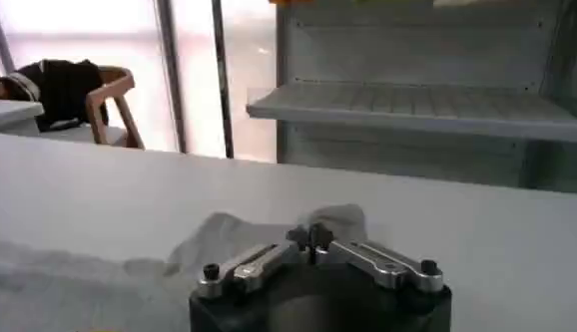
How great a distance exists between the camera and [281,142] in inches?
54.27

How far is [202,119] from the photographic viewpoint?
1.797 m

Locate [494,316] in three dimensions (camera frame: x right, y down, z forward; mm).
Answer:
(127, 93, 195)

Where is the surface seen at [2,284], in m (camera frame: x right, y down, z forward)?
(-0.200, 0.083, 0.233)

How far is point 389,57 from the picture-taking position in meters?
1.153

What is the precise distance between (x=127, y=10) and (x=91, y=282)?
1859 millimetres

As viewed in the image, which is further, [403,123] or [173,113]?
[173,113]

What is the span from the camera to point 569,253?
24.4cm

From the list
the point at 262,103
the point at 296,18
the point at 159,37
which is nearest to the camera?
the point at 262,103

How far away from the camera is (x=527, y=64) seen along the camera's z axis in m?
1.041

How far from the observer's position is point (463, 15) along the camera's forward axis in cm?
103.9

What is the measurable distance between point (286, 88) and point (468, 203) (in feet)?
3.132

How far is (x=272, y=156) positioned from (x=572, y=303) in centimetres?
154.0

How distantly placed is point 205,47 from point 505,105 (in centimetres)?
133.1

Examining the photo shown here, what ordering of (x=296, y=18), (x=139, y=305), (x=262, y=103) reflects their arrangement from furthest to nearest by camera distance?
1. (x=296, y=18)
2. (x=262, y=103)
3. (x=139, y=305)

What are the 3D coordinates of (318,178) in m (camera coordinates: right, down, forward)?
(0.035, 0.015, 0.371)

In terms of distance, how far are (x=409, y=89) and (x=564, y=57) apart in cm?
46.8

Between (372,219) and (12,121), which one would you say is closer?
(372,219)

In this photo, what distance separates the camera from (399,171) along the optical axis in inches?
49.95

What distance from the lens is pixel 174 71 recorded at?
1.733 metres

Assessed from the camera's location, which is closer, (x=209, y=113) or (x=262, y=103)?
(x=262, y=103)

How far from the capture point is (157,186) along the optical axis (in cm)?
36.2

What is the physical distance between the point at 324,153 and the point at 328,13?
0.526 meters
